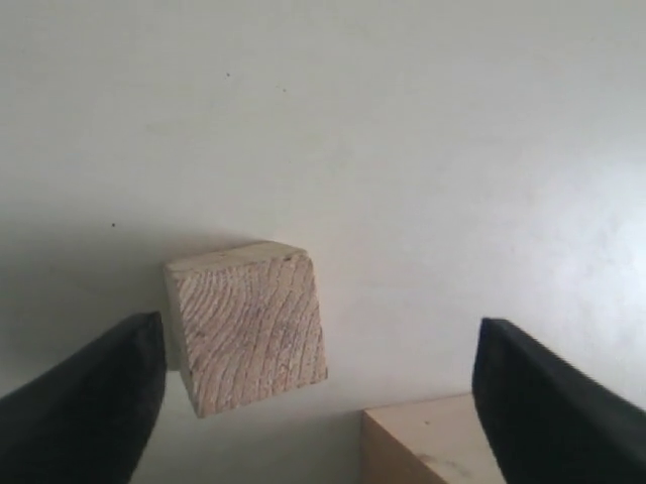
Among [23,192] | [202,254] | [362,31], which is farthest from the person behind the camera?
[362,31]

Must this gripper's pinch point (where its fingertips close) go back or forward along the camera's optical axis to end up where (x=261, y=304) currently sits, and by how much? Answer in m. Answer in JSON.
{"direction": "forward", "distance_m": 0.054}

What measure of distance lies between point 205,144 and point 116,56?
4.7 cm

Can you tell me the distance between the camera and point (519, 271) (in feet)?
0.927

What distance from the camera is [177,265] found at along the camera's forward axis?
7.53 inches

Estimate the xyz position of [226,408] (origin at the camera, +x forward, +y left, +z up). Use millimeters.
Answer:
(171, 32, -65)

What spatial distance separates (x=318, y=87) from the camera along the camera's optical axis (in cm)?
23.0

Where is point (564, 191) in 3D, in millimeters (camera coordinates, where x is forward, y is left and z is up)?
(292, -142, 17)

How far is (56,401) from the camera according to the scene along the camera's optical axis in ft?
0.253

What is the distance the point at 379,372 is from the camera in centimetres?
25.1

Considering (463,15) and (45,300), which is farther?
(463,15)

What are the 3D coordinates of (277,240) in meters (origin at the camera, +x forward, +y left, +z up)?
(0.227, 0.020, -0.010)

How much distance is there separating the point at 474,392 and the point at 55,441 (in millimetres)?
90

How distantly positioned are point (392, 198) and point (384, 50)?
7.2 cm

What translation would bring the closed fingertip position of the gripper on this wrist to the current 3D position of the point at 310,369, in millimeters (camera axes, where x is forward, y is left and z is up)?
(62, 6, -23)

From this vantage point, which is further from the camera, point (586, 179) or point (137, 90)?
point (586, 179)

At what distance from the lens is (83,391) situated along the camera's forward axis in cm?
8.2

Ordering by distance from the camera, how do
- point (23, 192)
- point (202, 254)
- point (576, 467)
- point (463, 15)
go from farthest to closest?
point (463, 15)
point (202, 254)
point (23, 192)
point (576, 467)

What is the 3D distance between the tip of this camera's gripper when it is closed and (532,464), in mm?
48

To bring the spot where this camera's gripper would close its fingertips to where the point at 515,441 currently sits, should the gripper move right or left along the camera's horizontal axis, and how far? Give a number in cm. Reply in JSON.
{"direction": "right", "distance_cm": 3.7}

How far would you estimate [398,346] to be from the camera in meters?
0.255

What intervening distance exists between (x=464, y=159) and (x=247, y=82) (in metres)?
0.121

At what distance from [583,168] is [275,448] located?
0.763ft

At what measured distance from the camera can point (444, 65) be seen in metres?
0.256

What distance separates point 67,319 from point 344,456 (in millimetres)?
144

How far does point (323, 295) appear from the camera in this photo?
23.7 centimetres
